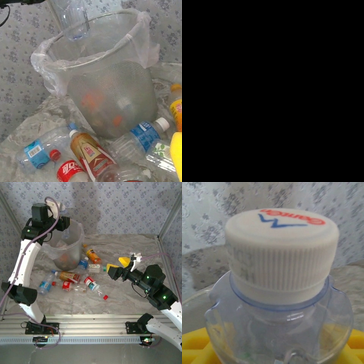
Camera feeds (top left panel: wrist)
[request] how far do the fingers have to go forward to get to the bin near [111, 84]
(in millimeters) Number only.
[reply] 300
[request] Sideways adjustment for the bin near [111, 84]? (in millimeters) Number only. Positive means right.
[reply] 86
